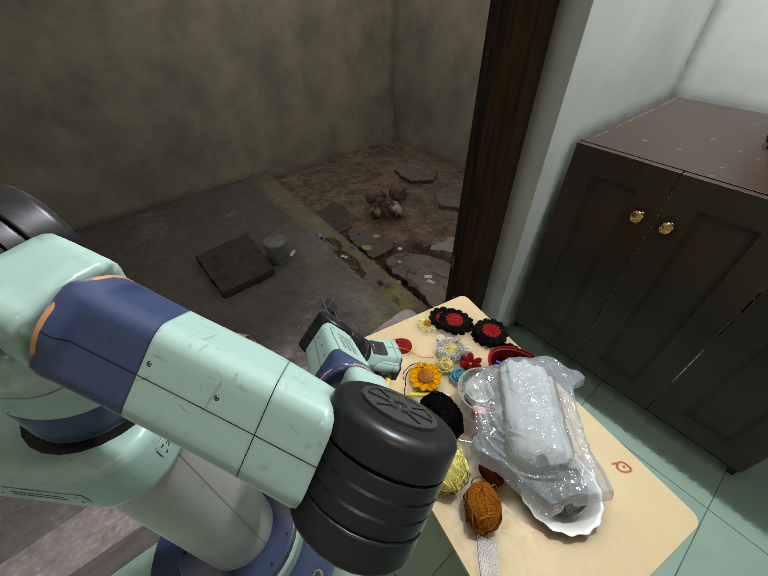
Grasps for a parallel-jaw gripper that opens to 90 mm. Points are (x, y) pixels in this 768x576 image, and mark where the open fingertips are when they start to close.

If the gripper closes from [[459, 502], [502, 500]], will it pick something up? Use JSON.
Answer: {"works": true}

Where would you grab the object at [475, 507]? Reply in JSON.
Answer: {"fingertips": [[459, 504], [505, 507]]}

